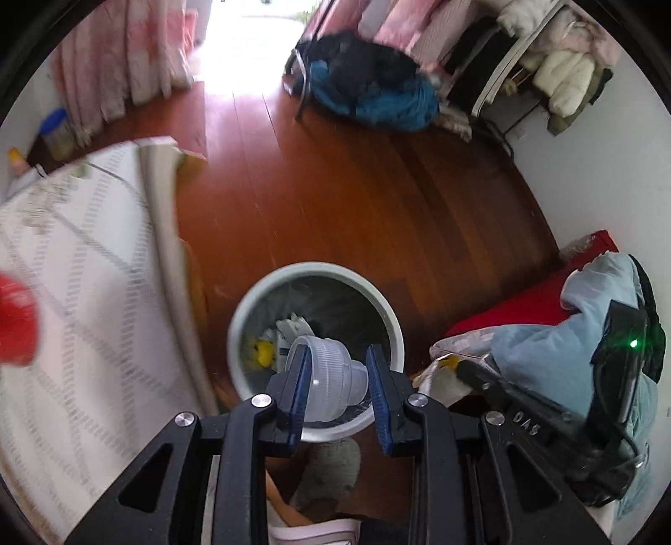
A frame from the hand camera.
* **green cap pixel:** Not in this picture
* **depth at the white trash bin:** 38.5 cm
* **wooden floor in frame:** Yes
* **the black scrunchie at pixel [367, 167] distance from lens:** Black scrunchie not found
